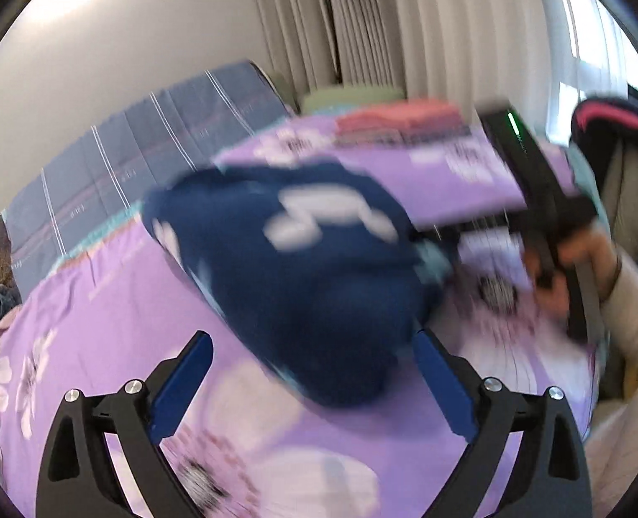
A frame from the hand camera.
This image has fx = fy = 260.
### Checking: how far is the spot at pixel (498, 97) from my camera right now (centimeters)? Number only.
70.2

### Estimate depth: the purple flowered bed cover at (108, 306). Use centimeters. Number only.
27.0

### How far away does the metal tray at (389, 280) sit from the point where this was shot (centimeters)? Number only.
no metal tray visible

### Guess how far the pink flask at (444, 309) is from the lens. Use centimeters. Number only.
pink flask not found

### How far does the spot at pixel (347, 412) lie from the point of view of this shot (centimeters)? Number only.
15.1

